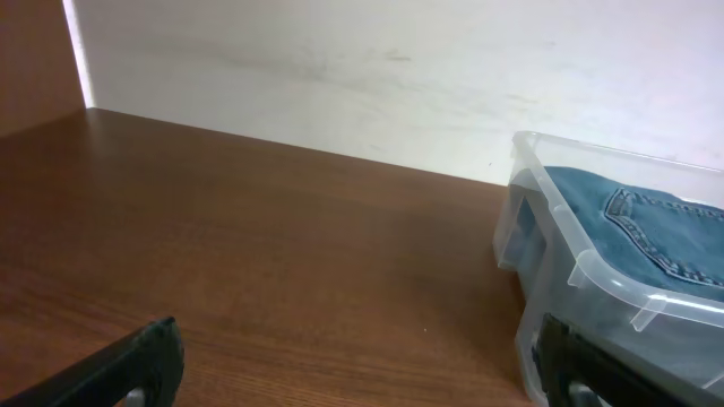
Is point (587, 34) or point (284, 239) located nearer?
point (284, 239)

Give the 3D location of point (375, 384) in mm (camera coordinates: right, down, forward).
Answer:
(9, 136, 274)

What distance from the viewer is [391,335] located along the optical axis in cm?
31.8

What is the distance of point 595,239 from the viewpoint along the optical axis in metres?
0.281

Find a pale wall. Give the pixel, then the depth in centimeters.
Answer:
(339, 68), 57.6 centimeters

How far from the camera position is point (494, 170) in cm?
61.9

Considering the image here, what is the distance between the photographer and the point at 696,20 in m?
0.485

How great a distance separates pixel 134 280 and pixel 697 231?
0.506 metres

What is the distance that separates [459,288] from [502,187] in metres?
0.302

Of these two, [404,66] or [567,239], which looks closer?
[567,239]

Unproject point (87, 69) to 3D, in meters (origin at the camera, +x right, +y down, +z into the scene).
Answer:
(-0.482, -0.236, 0.635)

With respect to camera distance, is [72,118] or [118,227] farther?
[72,118]

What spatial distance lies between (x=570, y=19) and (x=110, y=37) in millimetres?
716

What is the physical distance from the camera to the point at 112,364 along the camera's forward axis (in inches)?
2.73

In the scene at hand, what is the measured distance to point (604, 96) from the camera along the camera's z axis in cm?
54.3

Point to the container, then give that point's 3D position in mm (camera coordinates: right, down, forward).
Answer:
(588, 271), at (131, 39, 211)

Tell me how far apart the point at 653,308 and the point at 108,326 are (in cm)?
36.7

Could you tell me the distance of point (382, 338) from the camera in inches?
12.32

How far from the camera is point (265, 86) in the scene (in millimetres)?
605
